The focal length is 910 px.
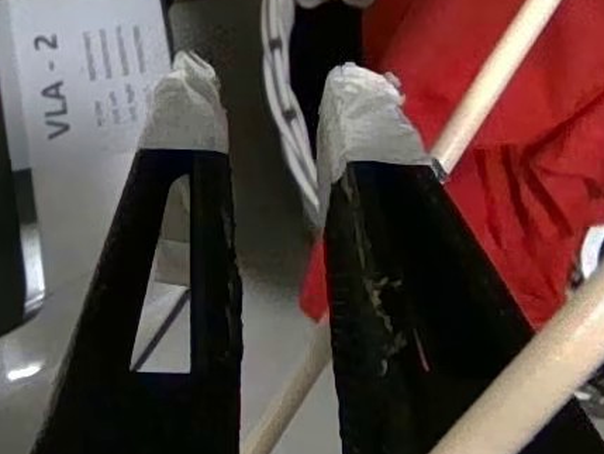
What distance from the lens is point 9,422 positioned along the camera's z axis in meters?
0.467

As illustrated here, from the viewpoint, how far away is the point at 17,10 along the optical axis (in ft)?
1.638

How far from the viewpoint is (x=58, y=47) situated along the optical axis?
502mm

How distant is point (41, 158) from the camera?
0.494 m

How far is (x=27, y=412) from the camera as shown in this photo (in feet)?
1.546

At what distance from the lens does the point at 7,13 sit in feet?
1.635
